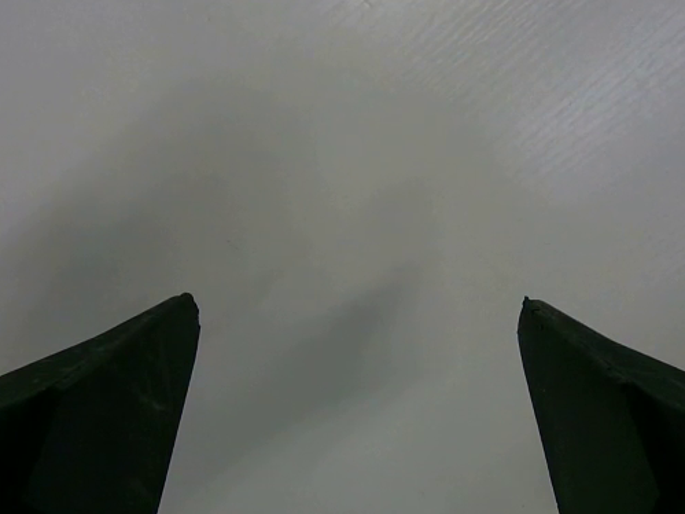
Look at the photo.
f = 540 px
point (375,292) to point (242,397) straight line (centimetres): 7.6
point (247,114) depth (centimetres): 19.8
Distance (point (247,114), point (115,305)) (centimetres): 9.3
3D dist point (266,349) to point (582,274) (centimetres): 14.2
nearest to cam (point (29,492)|point (266,349)): point (29,492)
point (242,397) z distance from camera (centimetres): 24.2
distance camera to point (115,305) (centimetres): 22.2
point (582,274) depth (centimetres): 23.1
